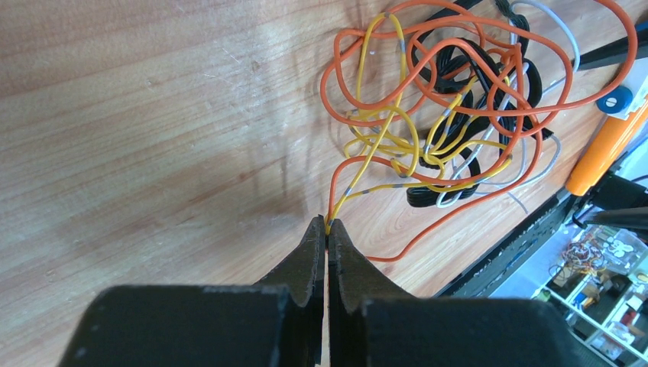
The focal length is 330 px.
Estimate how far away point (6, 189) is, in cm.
8.2
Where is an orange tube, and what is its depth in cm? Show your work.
Pixel: (620, 129)
Edge pixels: (596, 136), (618, 154)
Size in pixels = √((618 − 596)² + (154 − 136)²) = 28 px
Physical size ≈ 3.6 cm
Distance = focal length × physical size ÷ size in pixels = 330 × 3.6 ÷ 28 = 42.4 cm
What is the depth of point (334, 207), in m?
0.15
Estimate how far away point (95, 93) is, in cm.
8.3
